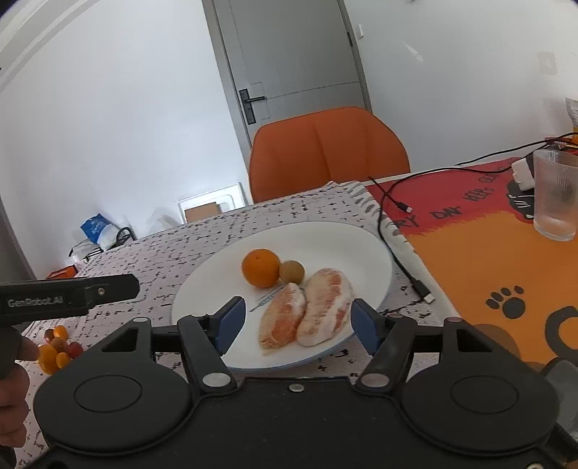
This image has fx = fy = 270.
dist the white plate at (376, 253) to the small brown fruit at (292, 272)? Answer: 0.082 meters
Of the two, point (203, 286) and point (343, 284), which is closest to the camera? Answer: point (343, 284)
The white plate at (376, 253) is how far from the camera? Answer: 0.239 meters
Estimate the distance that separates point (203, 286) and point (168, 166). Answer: 1.673 meters
